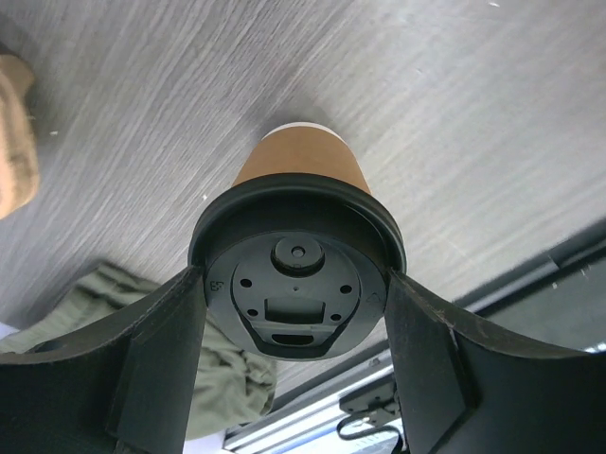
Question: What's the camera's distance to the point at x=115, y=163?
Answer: It's roughly 24.9 cm from the lens.

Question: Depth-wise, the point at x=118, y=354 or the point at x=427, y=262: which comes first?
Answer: The point at x=118, y=354 is the nearer one.

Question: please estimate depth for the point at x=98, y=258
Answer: It's 30.5 cm away.

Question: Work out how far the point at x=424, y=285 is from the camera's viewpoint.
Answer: Its depth is about 31.1 cm.

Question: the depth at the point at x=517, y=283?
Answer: Maybe 31.3 cm.

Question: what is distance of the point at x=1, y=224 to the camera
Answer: Close to 28.6 cm.

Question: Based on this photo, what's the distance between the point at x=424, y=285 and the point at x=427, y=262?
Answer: About 2.7 cm, straight-line.

